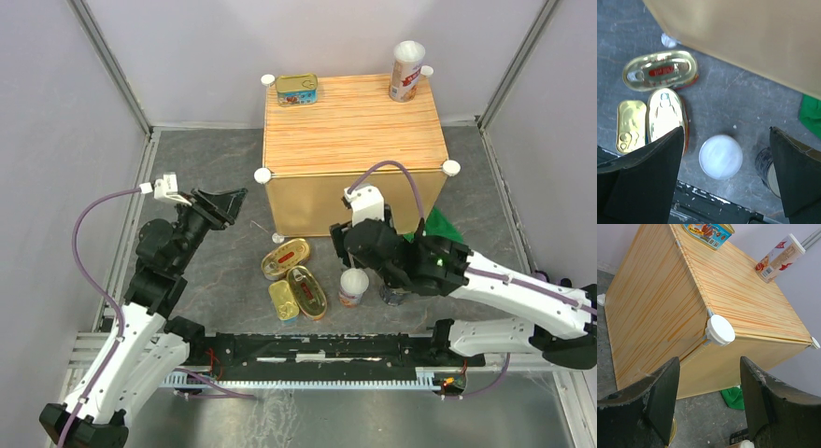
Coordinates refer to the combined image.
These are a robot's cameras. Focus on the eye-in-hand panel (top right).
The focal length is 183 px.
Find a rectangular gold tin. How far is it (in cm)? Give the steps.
Position in the image: (630, 126)
Opposite edges: (617, 126), (645, 127)
Span in pixels = √((645 - 617)² + (127 - 126)²) = 28 px
True span ≈ 5.2 cm
Depth = focal length · true span / span in pixels = 183 · 5.2 / 28 = 34.0 cm
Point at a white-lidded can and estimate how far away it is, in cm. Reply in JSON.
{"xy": [720, 156], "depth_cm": 27.0}
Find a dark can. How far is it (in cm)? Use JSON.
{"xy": [768, 170], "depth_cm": 29.0}
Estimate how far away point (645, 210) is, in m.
0.081
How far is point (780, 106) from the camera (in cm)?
40.4
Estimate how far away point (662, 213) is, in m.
0.103
